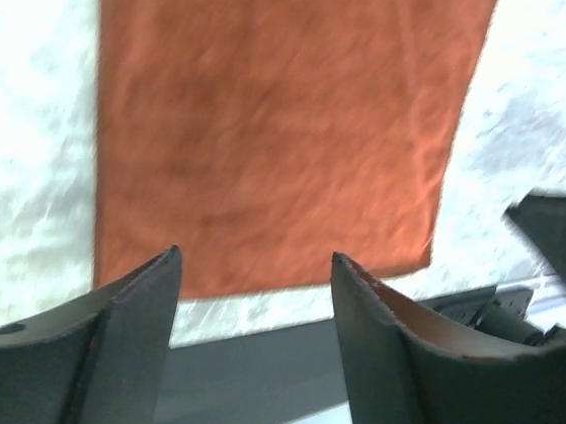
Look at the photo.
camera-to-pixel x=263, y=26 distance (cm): 23.0
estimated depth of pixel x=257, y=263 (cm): 29.9
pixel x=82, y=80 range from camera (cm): 19.9
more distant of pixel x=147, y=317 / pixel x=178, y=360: pixel x=178, y=360
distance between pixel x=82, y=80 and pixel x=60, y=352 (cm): 17.6
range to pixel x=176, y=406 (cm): 31.3
